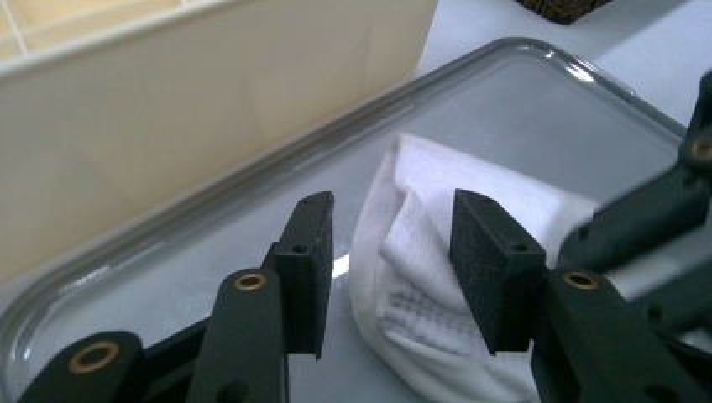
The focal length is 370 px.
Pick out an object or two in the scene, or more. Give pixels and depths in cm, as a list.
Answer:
- cloth [437,277]: 9.4 cm

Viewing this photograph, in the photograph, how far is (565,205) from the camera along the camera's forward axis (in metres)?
0.105

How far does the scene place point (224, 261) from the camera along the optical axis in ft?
0.465

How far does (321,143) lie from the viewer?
17.3cm

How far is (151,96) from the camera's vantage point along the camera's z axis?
0.110 metres

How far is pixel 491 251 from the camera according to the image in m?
0.075

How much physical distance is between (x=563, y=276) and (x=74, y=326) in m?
0.151

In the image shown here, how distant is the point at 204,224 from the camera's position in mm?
149

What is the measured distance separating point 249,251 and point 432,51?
0.524 feet

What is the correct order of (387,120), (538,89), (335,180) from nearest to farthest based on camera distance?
1. (335,180)
2. (387,120)
3. (538,89)

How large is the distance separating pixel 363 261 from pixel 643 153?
171 millimetres

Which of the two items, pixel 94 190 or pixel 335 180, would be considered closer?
pixel 94 190

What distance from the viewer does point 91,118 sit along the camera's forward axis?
0.103 meters

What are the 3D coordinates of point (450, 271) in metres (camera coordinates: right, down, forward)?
(0.025, 0.018, 0.096)

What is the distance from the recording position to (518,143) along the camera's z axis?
0.183 m

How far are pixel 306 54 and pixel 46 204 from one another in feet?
0.329

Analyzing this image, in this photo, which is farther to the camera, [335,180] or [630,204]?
[335,180]

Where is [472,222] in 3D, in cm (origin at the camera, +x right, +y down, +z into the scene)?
(2.7, 0.5, 8.5)
